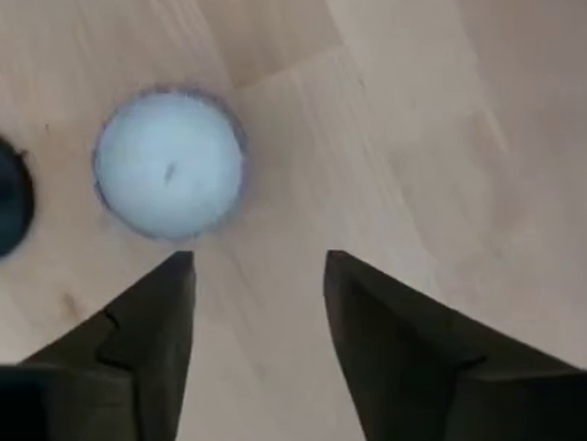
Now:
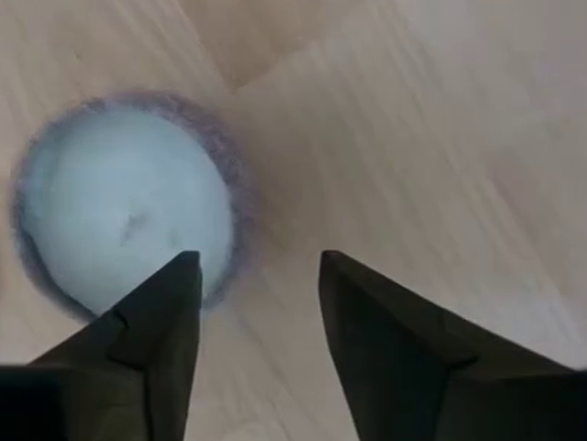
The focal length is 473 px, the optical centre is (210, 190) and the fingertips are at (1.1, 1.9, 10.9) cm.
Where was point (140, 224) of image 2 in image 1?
[178, 174]
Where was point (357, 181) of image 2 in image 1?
[313, 162]
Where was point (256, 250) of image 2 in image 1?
[248, 198]
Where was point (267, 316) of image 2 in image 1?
[249, 247]
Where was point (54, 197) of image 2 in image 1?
[119, 151]
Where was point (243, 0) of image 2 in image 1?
[250, 26]
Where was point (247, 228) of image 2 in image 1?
[241, 183]
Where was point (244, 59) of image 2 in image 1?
[246, 69]
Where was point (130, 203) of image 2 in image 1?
[172, 160]
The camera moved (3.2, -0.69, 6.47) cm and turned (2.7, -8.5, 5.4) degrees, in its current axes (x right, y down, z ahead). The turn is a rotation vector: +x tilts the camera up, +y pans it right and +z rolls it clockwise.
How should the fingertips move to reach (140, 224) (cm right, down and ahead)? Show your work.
Match in image 1: (178, 174)
Lens distortion: small
Without the rotation = (178, 174) rotated by (-2.7, 8.5, -5.4) degrees = (248, 196)
Parallax in x = 248 - 140 = 108 px
Pixels from centre = 248 - 210 = 38 px
Depth = (focal length * move right - pixels from centre * move ahead) / parallax = (473 * 3.2 - 38 * 6.47) / 108 = (1513.6 - 245.86) / 108 = 1267.74 / 108 = 11.7 cm
Right of the camera = (x - centre x) * depth / focal length = (140 - 210) * 11.7 / 473 = -1.7 cm
Down from the camera = (y - centre y) * depth / focal length = (224 - 190) * 11.7 / 473 = 0.8 cm
Offset = (right, down, depth) - fingertips = (-1.7, 0.8, 11.7) - (1.1, 1.9, 10.9) = (-2.8, -1.1, 0.8) cm
Would the fingertips close on that exact spot? maybe
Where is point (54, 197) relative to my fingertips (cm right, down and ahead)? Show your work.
Match in image 1: (119, 151)
Lens distortion: small
Without the rotation = (119, 151) rotated by (-2.7, 8.5, -5.4) degrees = (188, 179)
Parallax in x = 188 - 54 = 134 px
Pixels from centre = 188 - 210 = -22 px
Depth = (focal length * move right - pixels from centre * move ahead) / parallax = (473 * 3.2 - (-22) * 6.47) / 134 = (1513.6 - (-142.34)) / 134 = 1655.94 / 134 = 12.4 cm
Right of the camera = (x - centre x) * depth / focal length = (54 - 210) * 12.4 / 473 = -4.1 cm
Down from the camera = (y - centre y) * depth / focal length = (197 - 190) * 12.4 / 473 = 0.2 cm
Offset = (right, down, depth) - fingertips = (-4.1, 0.2, 12.4) - (1.1, 1.9, 10.9) = (-5.2, -1.7, 1.5) cm
Would the fingertips close on that exact spot? no
